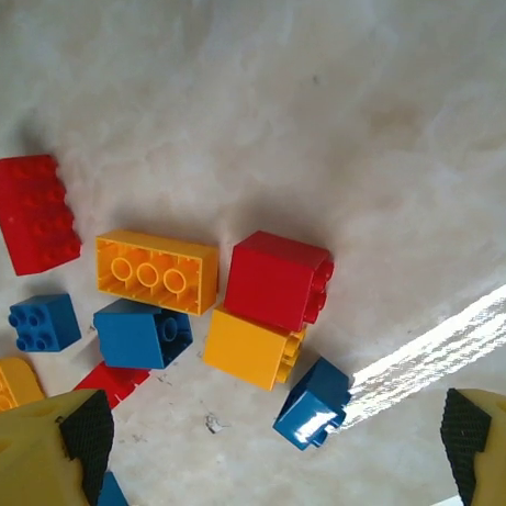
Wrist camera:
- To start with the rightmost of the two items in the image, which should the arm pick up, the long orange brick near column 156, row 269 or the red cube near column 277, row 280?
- the red cube
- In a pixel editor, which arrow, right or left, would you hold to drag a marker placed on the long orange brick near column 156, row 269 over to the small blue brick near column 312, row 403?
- right
